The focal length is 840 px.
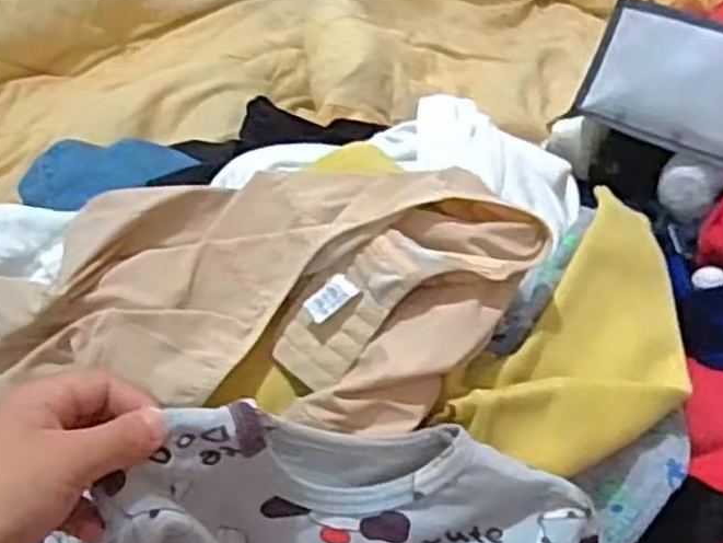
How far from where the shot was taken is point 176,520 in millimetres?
387

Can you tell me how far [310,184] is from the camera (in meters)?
0.544

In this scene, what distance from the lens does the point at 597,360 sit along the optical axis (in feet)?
1.814

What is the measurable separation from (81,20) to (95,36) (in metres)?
0.031

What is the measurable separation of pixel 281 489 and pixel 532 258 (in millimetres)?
200

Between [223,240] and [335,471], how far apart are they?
0.526ft

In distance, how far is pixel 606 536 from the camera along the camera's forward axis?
52.9cm

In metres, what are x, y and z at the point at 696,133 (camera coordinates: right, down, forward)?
(0.308, -0.129, 0.863)

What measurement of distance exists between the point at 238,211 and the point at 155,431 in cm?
19.5

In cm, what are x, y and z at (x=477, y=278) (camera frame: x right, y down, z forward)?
(6.3, 0.5, 49.7)

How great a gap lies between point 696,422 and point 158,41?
2.909 feet

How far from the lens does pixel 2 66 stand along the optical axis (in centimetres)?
103.9

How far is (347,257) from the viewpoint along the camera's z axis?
0.506 meters

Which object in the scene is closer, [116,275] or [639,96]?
[116,275]

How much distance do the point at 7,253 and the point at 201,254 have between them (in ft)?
0.454

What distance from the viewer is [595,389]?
0.518 m

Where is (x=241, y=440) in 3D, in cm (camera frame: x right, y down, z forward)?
(-6.0, 8.3, 40.6)

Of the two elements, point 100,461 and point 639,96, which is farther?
point 639,96

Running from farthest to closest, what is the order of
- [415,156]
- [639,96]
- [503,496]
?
[639,96]
[415,156]
[503,496]

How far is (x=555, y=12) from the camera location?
1380 millimetres

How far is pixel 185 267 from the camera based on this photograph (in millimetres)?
513

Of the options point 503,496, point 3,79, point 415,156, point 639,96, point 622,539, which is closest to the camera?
point 503,496

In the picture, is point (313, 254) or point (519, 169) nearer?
point (313, 254)
